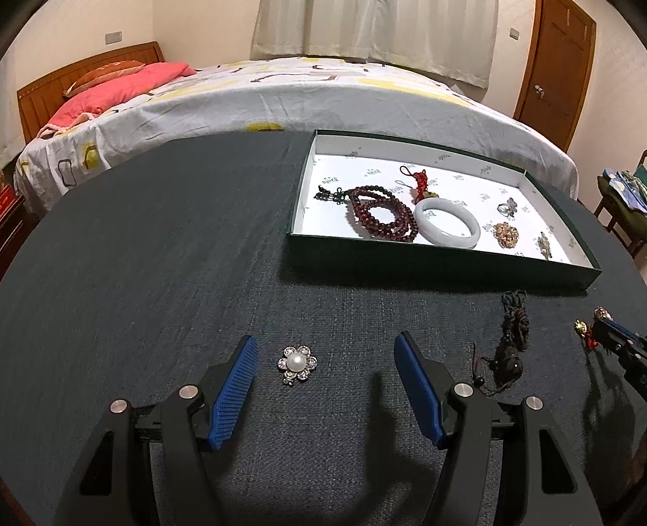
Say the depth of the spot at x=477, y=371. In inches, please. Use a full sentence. The spot at x=477, y=371 has a depth from the camera of 5.3 in.
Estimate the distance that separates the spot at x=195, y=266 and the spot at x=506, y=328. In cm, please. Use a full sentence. Measured in 3D, the distance from the spot at x=195, y=266 to the spot at x=506, y=328 is 24.2 cm.
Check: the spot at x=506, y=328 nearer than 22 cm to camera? yes
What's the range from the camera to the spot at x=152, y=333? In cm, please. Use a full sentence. The z-distance from the camera to the spot at x=152, y=333 is 14.4 cm.
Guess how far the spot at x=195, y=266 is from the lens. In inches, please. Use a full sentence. Measured from the camera, the spot at x=195, y=266 is 7.4 in away.
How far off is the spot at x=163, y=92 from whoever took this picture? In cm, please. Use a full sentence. Along the camera's viewing axis, the spot at x=163, y=92 is 64.4 cm out.
